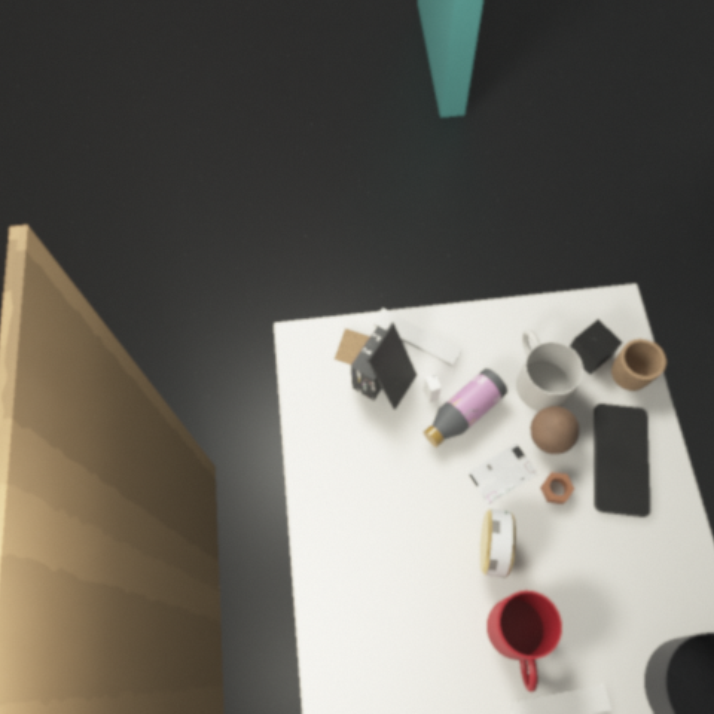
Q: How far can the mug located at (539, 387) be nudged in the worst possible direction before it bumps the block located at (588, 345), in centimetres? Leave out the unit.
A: 2.8
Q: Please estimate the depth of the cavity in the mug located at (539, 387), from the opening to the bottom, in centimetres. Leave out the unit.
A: 6.7
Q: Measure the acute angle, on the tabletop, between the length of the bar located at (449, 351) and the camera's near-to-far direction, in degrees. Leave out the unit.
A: 56
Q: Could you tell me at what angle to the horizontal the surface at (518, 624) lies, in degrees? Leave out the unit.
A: 0
